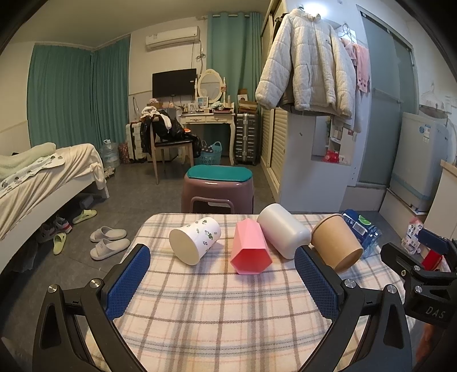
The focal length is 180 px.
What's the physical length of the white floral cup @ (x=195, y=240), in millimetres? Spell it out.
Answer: ninety-six millimetres
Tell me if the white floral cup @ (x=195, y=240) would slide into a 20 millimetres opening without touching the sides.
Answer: nope
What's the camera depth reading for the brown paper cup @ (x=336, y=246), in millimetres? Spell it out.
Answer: two hundred forty-four millimetres
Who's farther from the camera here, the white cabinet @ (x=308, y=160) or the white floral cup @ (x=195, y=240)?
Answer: the white cabinet
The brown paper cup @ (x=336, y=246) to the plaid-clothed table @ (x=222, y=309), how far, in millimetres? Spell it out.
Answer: two hundred nine millimetres
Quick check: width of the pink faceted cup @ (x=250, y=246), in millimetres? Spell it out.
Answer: fifty-nine millimetres
